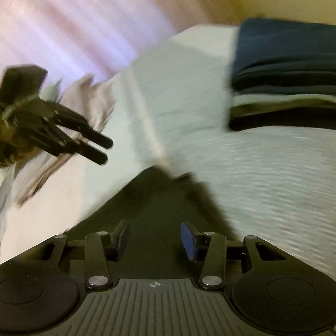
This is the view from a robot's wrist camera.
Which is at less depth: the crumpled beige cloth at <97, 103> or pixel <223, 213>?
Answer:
Pixel <223, 213>
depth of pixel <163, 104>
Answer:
51.3 cm
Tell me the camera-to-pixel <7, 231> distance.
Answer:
77.3 cm
